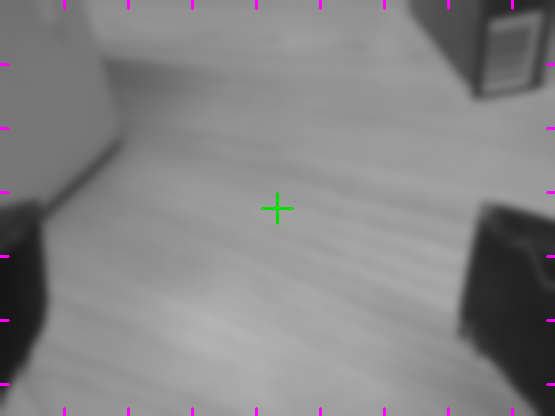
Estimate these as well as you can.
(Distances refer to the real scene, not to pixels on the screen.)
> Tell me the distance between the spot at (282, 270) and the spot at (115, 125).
About 4.3 inches
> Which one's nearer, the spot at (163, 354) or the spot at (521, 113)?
The spot at (163, 354)
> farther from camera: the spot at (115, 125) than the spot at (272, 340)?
Yes
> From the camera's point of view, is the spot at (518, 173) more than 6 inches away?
Yes
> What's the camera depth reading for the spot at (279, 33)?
About 12.3 inches
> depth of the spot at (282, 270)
About 6.9 inches
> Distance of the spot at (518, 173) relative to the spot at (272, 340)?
About 4.2 inches
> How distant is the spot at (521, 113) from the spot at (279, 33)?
About 5.6 inches
